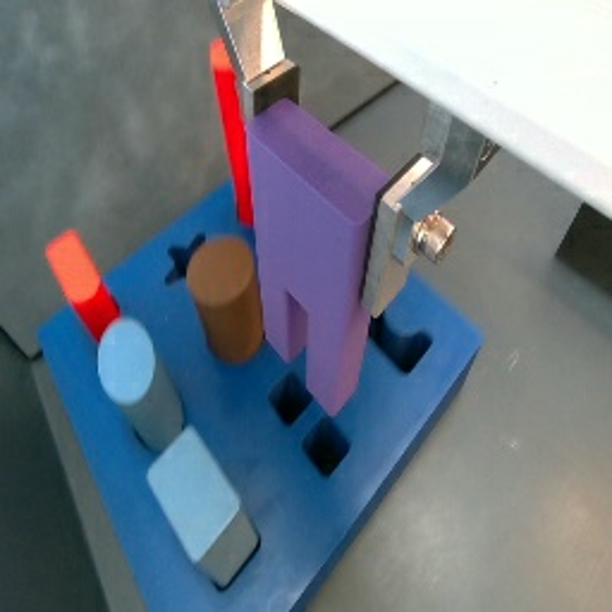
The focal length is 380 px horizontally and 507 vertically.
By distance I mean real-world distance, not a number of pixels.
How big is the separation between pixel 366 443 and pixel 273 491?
0.193 ft

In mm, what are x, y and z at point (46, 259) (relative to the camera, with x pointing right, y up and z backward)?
(-221, 32, -324)

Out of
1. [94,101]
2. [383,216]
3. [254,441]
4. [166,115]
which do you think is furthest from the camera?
[166,115]

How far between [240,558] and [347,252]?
0.447 ft

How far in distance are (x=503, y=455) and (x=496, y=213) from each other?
19.1 cm

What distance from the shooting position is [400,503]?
254 millimetres

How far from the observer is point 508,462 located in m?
0.262

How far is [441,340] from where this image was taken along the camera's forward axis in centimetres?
25.2

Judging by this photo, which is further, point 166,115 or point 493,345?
point 166,115

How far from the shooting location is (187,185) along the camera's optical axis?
0.375 meters

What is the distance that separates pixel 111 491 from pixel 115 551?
0.056 meters

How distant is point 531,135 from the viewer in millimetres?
62

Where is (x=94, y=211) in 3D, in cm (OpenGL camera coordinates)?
(-18.7, 6.7, -33.9)

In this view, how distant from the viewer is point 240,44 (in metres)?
0.134

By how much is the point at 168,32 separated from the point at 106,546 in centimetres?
33.7

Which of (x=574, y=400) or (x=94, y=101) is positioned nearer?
(x=574, y=400)

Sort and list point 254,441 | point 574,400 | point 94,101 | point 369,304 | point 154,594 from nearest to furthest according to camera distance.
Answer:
1. point 369,304
2. point 154,594
3. point 254,441
4. point 574,400
5. point 94,101

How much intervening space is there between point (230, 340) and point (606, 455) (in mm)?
266

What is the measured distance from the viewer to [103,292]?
0.228 meters

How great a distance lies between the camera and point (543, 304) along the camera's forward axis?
1.049 feet

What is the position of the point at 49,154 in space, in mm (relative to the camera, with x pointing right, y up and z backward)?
(-215, 100, -319)

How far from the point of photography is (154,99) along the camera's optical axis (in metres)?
0.355

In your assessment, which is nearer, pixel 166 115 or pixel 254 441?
pixel 254 441
